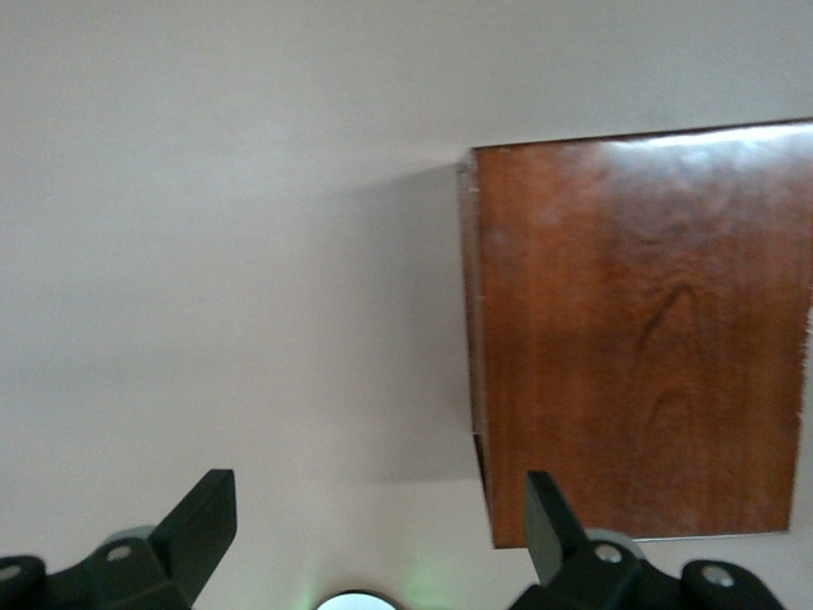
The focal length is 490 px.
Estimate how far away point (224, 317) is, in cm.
62.1
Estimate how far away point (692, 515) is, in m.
0.424
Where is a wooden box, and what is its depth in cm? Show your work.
Location: (639, 267)
Edge pixels: (634, 136), (658, 537)
Size in pixels = √((658 − 634)² + (537 − 136)²) = 402 px
Real size ≈ 33.9 cm
Depth = focal length × real size ÷ size in pixels = 490 × 33.9 ÷ 402 = 41.3 cm
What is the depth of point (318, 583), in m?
0.710
